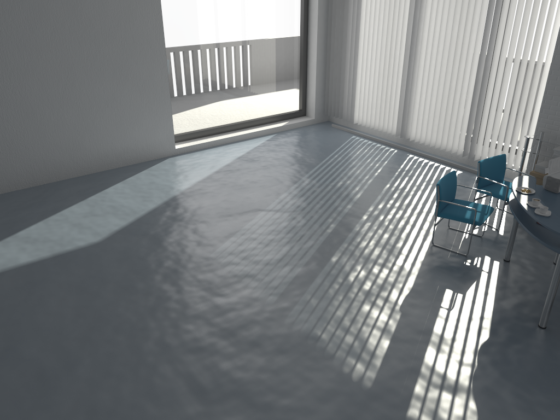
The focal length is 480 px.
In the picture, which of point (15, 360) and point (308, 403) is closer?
point (308, 403)

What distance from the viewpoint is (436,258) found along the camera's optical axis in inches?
198

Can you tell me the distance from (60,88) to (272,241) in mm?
3675

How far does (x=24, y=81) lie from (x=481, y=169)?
578 cm

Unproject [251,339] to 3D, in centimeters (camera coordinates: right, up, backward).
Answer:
(-23, -105, -391)

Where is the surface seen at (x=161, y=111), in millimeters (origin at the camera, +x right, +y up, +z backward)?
(-1838, 1532, -7527)

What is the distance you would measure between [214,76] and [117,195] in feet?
9.59

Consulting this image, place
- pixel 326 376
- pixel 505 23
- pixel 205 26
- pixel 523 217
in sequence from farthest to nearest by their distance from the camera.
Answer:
pixel 205 26 > pixel 505 23 > pixel 523 217 > pixel 326 376

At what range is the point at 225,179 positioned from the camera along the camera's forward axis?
22.9ft

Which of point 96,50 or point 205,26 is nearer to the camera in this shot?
point 96,50

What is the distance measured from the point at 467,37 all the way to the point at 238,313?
5239 mm

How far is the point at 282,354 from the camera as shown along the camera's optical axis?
3762 millimetres

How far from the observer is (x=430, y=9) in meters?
7.22

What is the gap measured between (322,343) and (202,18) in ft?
19.3

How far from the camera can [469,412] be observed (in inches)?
128

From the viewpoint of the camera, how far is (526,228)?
402 cm

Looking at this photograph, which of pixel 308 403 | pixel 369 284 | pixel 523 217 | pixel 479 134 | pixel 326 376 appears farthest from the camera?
pixel 479 134

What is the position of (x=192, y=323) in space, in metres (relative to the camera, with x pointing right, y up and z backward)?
(-0.74, -0.96, -4.10)

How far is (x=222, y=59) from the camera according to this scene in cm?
823

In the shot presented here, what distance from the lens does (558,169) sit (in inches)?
189

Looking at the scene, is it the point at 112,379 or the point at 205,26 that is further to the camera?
the point at 205,26

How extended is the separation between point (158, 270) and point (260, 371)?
1726 millimetres

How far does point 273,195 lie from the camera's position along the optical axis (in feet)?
21.2
